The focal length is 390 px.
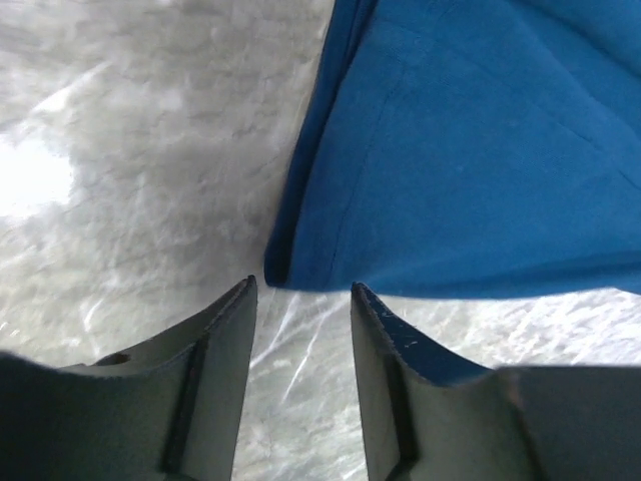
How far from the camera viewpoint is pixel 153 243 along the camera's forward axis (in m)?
0.141

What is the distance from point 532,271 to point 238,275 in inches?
6.66

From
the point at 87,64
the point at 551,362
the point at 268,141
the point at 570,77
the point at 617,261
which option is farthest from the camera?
the point at 551,362

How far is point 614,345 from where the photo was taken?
34.3 centimetres

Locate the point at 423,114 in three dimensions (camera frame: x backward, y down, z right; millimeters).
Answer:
(-154, -50, 41)

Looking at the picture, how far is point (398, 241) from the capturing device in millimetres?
179

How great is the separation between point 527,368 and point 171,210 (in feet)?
0.417

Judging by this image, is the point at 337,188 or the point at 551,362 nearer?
the point at 337,188

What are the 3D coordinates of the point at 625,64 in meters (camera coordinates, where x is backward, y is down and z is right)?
(-0.174, -0.080, 0.137)

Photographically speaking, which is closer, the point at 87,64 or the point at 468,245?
the point at 87,64

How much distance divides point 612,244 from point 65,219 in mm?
282

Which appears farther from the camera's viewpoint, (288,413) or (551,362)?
(551,362)

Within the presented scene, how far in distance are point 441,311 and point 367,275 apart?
2.65 inches

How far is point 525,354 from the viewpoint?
0.945 ft

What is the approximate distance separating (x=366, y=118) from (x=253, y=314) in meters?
0.083

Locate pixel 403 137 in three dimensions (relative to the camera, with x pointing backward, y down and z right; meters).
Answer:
(-0.156, -0.042, 0.033)

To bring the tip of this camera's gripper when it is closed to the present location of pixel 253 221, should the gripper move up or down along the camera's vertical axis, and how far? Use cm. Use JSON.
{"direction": "up", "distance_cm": 2.6}

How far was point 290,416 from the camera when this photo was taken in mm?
218

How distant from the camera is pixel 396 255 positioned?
182mm

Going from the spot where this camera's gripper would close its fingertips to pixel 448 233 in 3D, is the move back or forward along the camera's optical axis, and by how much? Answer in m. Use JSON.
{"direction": "forward", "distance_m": 0.039}

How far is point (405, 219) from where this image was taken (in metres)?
0.175

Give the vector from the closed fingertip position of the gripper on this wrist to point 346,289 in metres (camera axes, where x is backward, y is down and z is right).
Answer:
(-0.034, 0.004, 0.018)

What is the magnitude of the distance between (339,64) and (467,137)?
0.220ft

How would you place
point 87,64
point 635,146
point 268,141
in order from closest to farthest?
point 87,64
point 268,141
point 635,146

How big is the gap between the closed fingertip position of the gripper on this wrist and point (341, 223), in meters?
0.034

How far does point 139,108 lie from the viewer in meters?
0.119

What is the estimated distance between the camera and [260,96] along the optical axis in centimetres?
13.0
